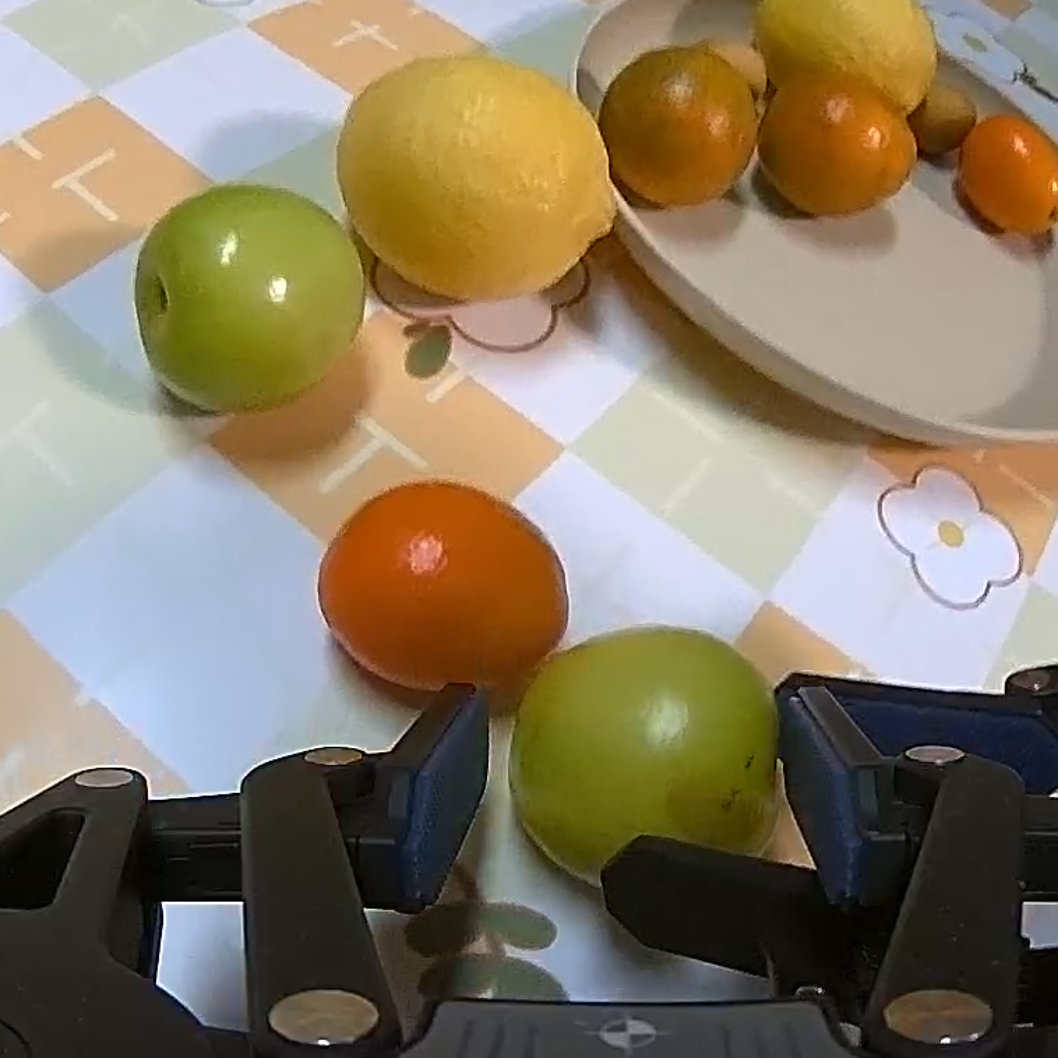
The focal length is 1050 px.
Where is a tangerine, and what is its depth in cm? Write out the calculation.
Pixel: (440, 585)
Edge pixels: (318, 582), (567, 590)
Apparent size = √((567 − 318)² + (590 − 582)²) = 249 px
True size ≈ 4.3 cm
Depth = focal length × true size / apparent size = 1050 × 4.3 / 249 = 18.1 cm
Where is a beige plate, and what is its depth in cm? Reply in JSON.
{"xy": [935, 359], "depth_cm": 28.6}
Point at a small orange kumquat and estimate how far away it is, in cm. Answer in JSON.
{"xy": [1015, 173], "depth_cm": 31.6}
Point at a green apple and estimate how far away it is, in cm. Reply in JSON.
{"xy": [247, 296], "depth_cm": 18.0}
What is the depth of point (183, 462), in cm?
19.9
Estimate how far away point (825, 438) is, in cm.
26.0
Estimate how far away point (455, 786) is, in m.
0.127
